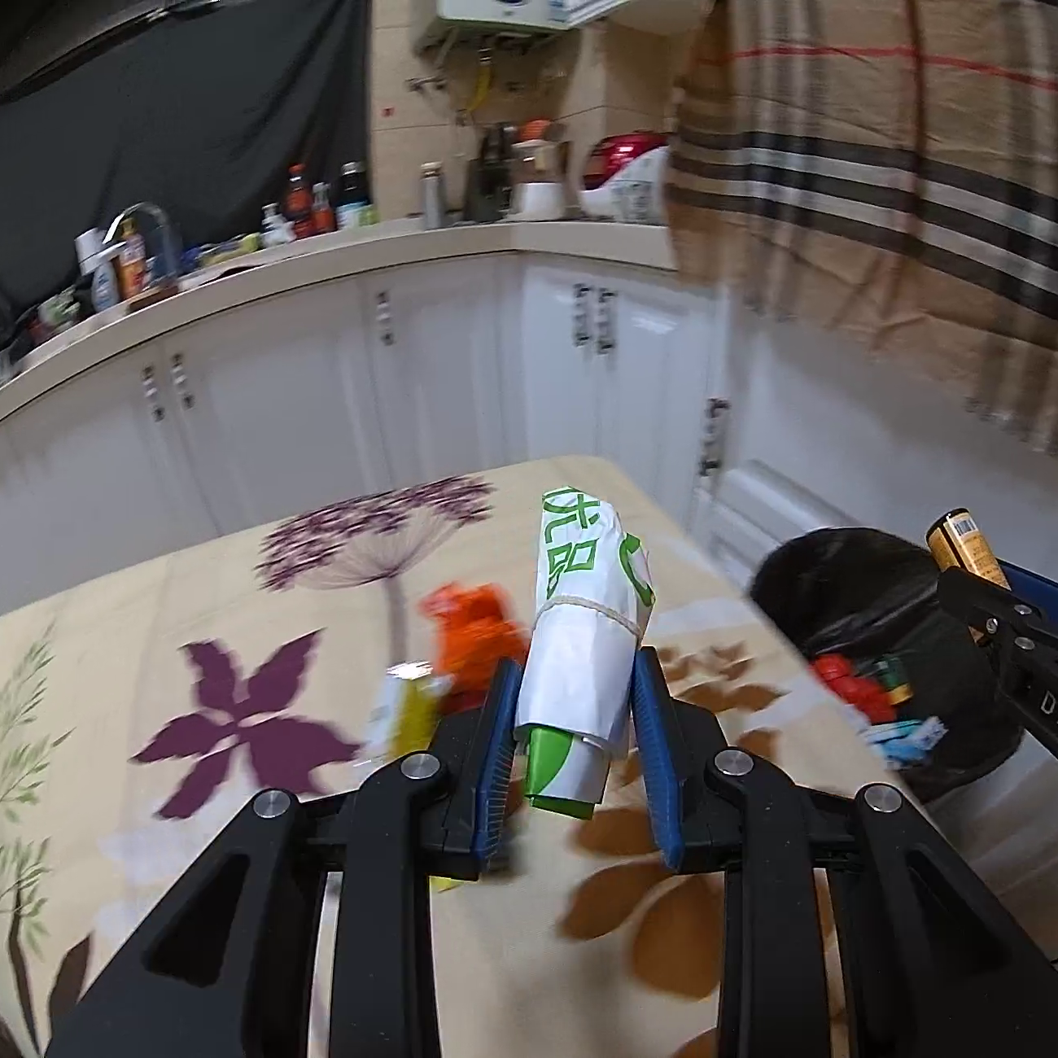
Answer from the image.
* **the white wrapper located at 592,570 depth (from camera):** 0.124 metres
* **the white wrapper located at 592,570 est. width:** 0.026 metres
